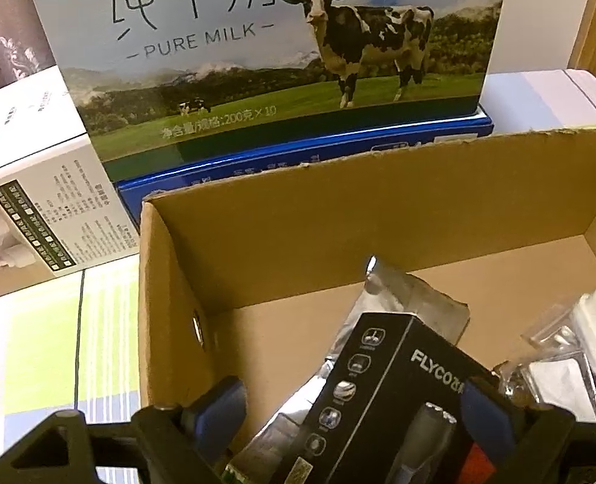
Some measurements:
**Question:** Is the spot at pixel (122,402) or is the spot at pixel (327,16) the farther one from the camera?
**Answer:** The spot at pixel (122,402).

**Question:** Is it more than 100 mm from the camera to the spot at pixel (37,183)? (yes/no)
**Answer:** Yes.

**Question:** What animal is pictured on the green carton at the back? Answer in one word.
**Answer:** Cow

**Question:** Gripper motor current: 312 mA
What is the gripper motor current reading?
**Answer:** 312 mA

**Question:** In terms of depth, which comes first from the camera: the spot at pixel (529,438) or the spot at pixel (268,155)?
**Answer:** The spot at pixel (529,438).

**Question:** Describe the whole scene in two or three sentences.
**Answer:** An open brown box sits on a pastel-patterned surface, holding a black FLYCO carton, a silvery packet and some clear plastic packaging. Behind it are a pure milk carton with a cow on it and a blue box, with a white printed box to the left. Dark gripper fingers show along the bottom edge.

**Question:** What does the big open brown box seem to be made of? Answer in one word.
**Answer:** Cardboard

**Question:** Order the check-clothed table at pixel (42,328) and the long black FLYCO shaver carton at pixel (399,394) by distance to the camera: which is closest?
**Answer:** The long black FLYCO shaver carton.

